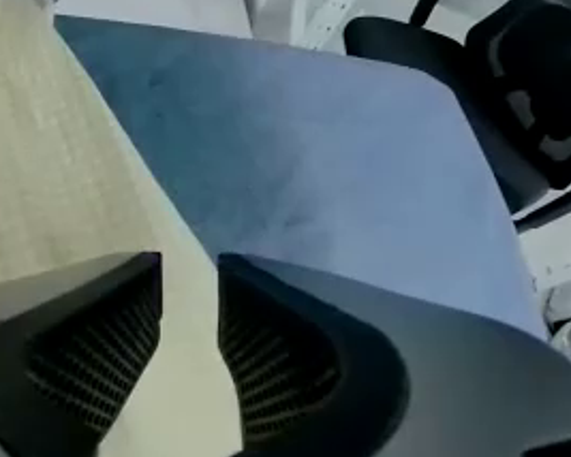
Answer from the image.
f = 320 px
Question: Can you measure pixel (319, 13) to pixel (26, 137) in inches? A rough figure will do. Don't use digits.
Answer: Twenty-four inches

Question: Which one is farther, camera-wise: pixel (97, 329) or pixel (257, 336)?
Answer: Pixel (257, 336)

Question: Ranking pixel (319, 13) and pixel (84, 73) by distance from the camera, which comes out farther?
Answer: Pixel (319, 13)

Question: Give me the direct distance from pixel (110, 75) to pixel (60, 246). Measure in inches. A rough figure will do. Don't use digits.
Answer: Four inches

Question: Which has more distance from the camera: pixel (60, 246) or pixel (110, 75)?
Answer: Pixel (110, 75)

